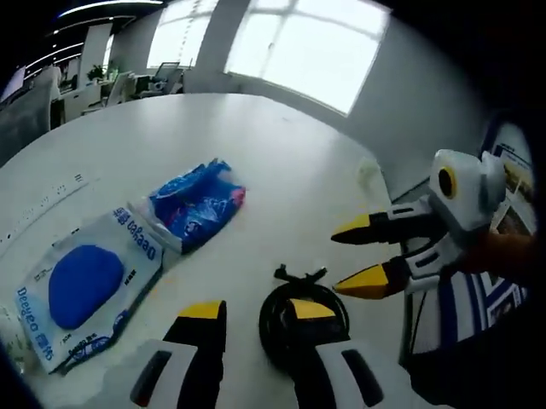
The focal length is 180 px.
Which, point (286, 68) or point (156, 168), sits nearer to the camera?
point (156, 168)

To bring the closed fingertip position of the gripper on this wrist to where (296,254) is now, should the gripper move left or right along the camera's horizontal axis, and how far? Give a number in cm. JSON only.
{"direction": "right", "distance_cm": 4.2}

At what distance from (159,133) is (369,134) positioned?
182.4cm

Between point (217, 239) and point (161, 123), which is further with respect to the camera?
point (161, 123)

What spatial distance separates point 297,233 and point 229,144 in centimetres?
24.4

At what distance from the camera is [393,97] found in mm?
1124

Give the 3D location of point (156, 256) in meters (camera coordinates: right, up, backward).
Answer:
(-0.110, -0.045, -0.157)

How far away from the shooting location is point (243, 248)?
0.671ft

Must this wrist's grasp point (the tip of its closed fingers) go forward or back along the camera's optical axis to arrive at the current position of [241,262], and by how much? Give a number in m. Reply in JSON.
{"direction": "forward", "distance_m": 0.068}

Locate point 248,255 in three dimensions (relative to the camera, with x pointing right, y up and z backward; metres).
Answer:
(-0.018, -0.048, -0.200)

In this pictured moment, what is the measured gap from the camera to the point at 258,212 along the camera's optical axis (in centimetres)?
24.9

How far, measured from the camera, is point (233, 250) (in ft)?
0.654

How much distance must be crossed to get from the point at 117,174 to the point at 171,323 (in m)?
0.250

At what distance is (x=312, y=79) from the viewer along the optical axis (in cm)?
151.5

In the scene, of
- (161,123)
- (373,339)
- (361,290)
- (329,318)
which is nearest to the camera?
(329,318)

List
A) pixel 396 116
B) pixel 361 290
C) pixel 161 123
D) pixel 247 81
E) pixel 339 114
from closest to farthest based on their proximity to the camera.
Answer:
pixel 361 290 → pixel 161 123 → pixel 396 116 → pixel 339 114 → pixel 247 81

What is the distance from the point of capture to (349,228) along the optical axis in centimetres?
18.4

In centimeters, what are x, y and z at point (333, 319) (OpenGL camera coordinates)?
(3.5, -5.3, -7.5)

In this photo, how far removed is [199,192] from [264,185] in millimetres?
122

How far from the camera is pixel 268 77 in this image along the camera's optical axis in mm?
1746

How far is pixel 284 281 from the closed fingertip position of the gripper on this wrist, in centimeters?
7.4

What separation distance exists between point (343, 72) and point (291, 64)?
605 millimetres

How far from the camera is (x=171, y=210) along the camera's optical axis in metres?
0.181

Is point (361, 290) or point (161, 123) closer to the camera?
point (361, 290)

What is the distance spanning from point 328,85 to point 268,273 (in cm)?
201.4

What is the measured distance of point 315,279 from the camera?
0.644 ft

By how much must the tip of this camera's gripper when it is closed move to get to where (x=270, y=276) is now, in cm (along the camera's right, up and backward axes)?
(0.9, -1.9, -6.5)
